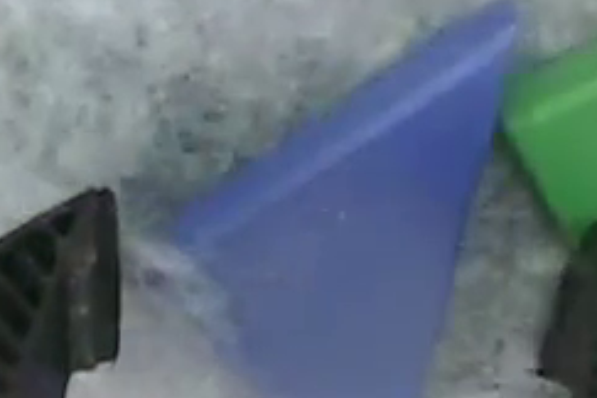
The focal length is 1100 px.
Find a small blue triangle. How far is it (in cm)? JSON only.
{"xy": [330, 244], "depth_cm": 11.6}
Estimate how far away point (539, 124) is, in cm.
10.7
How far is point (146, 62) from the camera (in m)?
0.113
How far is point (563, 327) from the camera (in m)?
0.105
